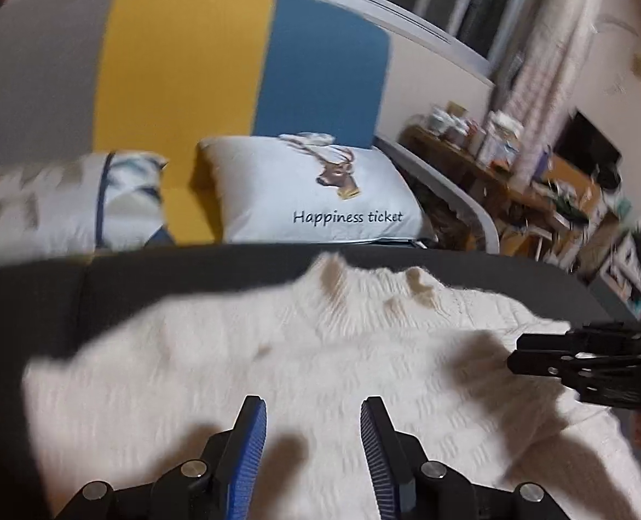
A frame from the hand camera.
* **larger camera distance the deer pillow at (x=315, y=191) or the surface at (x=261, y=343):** the deer pillow at (x=315, y=191)
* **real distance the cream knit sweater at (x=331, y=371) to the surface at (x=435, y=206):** 53 inches
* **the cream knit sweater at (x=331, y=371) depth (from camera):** 7 inches
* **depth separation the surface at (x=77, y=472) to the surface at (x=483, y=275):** 13 inches
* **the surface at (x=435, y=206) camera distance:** 55 inches
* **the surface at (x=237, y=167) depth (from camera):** 26 inches
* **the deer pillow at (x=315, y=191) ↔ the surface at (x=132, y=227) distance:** 14 inches
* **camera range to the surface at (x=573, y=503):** 6 inches
